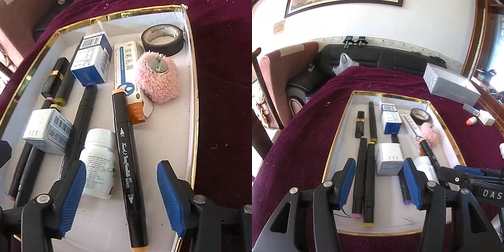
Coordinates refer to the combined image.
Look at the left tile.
Could you tell me how far apart the orange-capped marker at [127, 165] and the white bottle at [99, 163] really are? A rough figure will do. Write numbers in words. two centimetres
Which is nearer in depth, the white bottle at [99, 163] or the pink puff at [158, 76]? the white bottle
